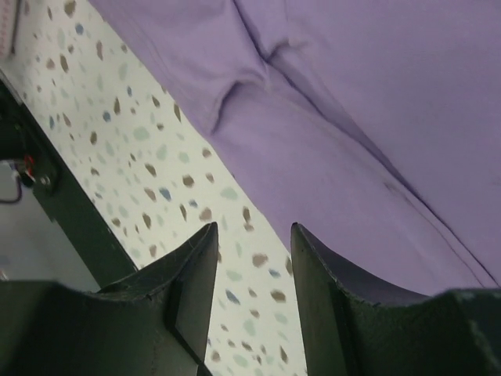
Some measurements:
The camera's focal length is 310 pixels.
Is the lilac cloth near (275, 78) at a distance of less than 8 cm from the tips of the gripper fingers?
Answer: No.
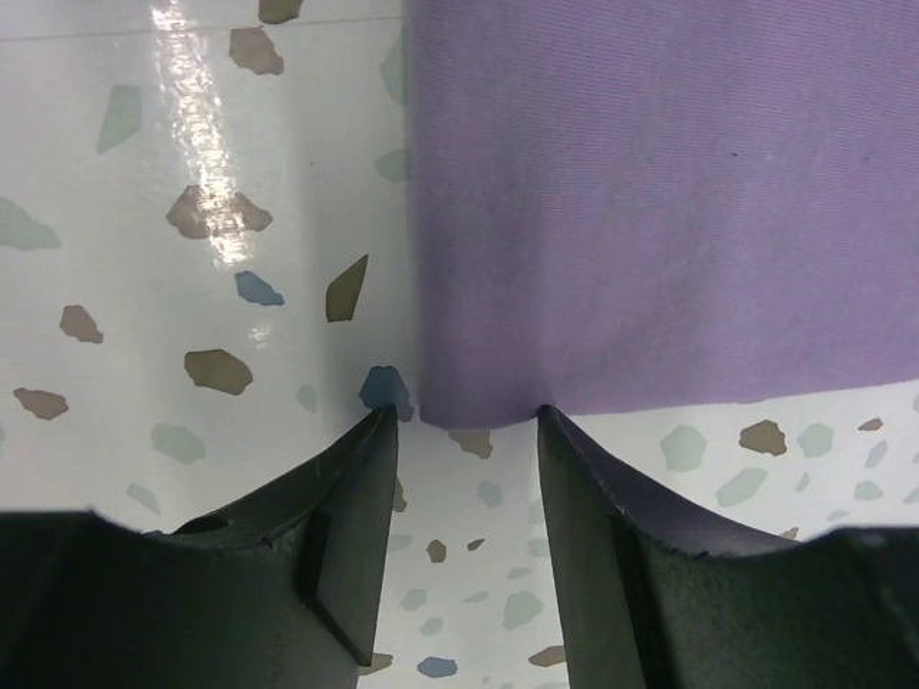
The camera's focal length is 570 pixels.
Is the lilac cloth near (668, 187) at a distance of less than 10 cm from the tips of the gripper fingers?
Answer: Yes.
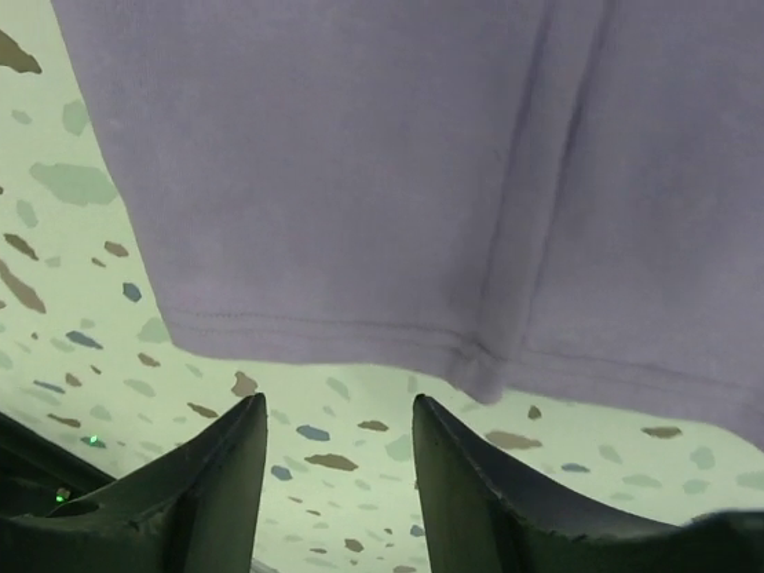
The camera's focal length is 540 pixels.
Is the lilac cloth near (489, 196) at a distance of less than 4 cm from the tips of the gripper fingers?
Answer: No.
